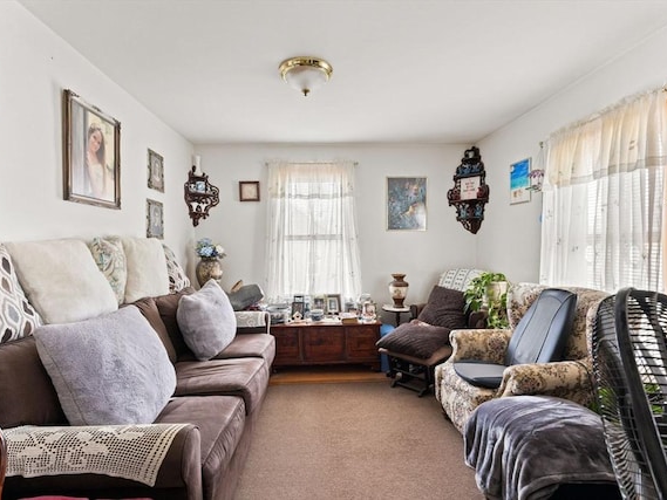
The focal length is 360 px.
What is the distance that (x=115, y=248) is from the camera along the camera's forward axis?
7.11ft

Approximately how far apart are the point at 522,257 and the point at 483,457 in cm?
212

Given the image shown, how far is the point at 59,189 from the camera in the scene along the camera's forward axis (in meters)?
1.91

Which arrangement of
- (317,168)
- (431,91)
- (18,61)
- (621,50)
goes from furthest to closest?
(317,168) → (431,91) → (621,50) → (18,61)

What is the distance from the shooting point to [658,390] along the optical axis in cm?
64

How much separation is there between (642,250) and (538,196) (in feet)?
3.82

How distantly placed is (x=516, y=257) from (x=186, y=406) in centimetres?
304

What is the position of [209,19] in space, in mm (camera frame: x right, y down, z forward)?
(-623, -1154, 1770)

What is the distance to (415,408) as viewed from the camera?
284 cm

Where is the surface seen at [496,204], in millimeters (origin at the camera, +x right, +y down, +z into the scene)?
(1700, -480, 3787)

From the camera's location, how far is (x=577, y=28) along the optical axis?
75.4 inches

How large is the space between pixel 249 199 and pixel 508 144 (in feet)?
9.04

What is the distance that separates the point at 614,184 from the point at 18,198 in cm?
320

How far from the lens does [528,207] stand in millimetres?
3211

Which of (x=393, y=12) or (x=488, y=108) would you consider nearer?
(x=393, y=12)

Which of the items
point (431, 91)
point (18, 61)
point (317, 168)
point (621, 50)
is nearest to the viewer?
point (18, 61)

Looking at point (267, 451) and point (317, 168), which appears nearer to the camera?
point (267, 451)

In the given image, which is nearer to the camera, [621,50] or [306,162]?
[621,50]

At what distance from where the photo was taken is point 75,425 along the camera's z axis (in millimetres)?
1285

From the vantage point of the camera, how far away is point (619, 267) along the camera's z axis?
84.4 inches

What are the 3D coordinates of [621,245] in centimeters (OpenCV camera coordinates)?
(168, -3, 213)

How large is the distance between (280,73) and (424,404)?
2691mm

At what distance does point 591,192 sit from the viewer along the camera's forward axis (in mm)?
2408
